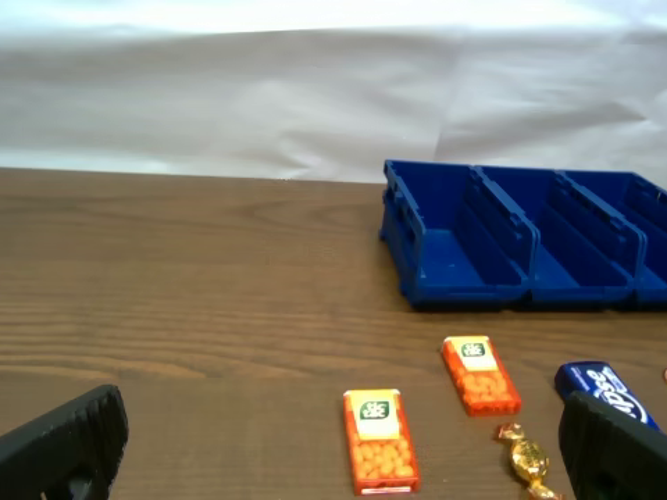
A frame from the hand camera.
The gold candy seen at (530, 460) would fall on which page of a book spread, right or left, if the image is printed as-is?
Right
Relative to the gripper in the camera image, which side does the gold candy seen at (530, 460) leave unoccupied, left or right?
Left
